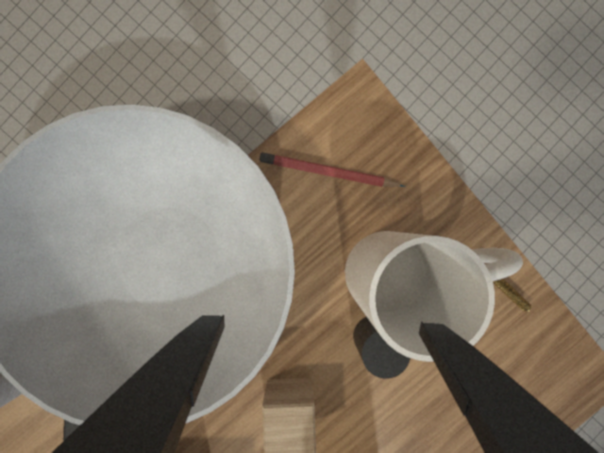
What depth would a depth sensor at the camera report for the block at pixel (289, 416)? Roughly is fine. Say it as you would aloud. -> twenty centimetres
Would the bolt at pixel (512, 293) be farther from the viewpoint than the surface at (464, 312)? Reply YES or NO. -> YES
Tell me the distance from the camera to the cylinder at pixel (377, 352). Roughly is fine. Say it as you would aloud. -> twenty centimetres
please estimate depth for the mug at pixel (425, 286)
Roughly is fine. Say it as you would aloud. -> twenty-three centimetres
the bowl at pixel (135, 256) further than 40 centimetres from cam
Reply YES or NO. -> NO
